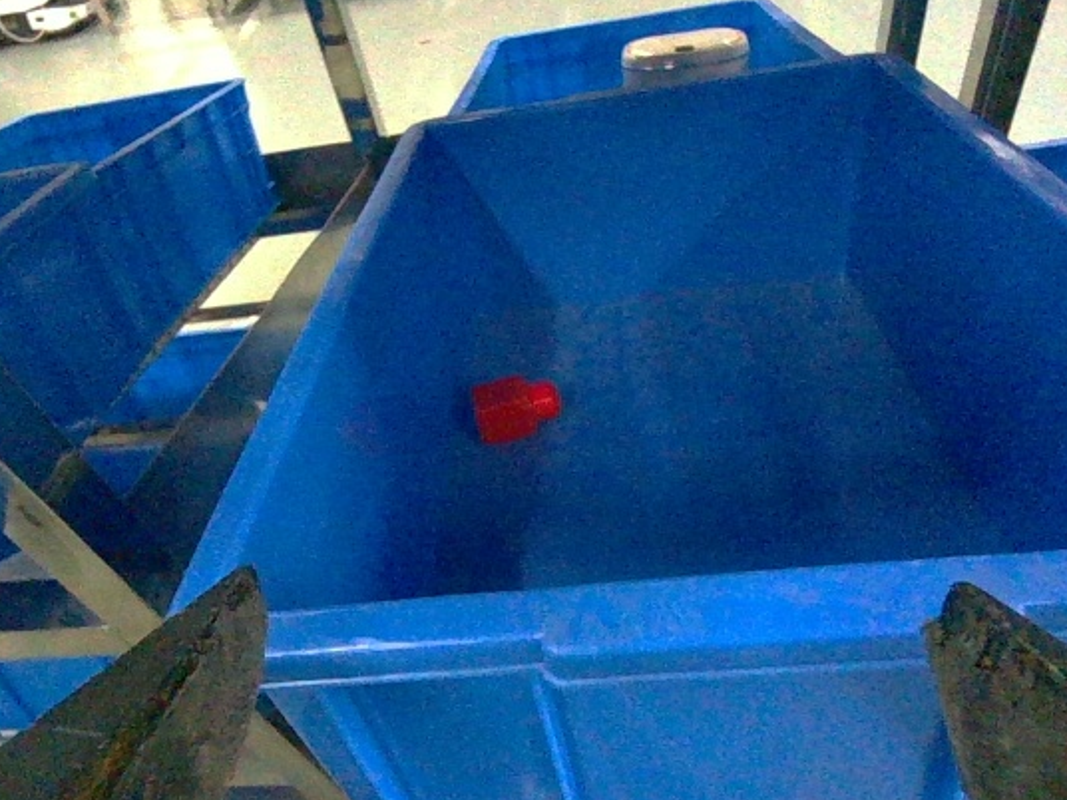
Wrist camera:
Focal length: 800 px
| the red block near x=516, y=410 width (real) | 6.1 cm. |
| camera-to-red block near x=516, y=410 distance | 54.9 cm. |
